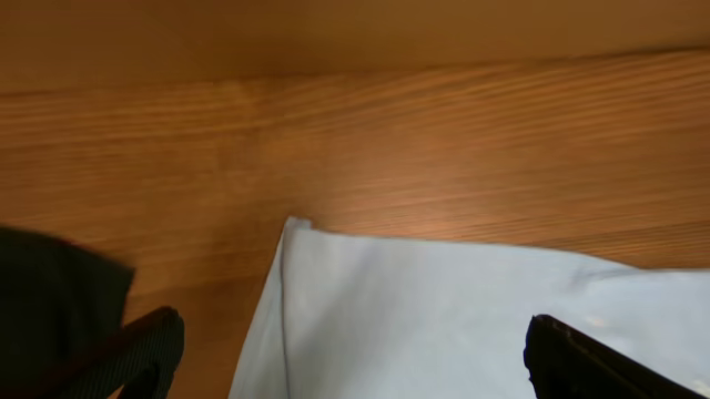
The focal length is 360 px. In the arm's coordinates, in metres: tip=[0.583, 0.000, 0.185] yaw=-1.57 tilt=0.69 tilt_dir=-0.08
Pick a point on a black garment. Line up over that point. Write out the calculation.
Black garment: at (64, 286)
Going straight down, the gripper lands at: (337, 298)
Gap right in the picture ≈ -0.196 m
Gap up in the picture ≈ 0.006 m
Picture right, in the arm's axes = (cos(yaw), sin(yaw)) = (cos(-1.57), sin(-1.57)) = (0.001, -1.000)
Picture up, in the arm's axes = (-sin(yaw), cos(yaw)) = (1.000, 0.001)
Move = gap right * picture right + gap up * picture up = -0.196 * (0.001, -1.000) + 0.006 * (1.000, 0.001) = (0.006, 0.196) m
New position = tip + move = (0.583, 0.000) + (0.006, 0.196) = (0.589, 0.196) m
Distance to move = sqrt(0.006^2 + 0.196^2) = 0.196 m
Lined up before the move (within 0.02 m)? 0.196 >= 0.02, so no
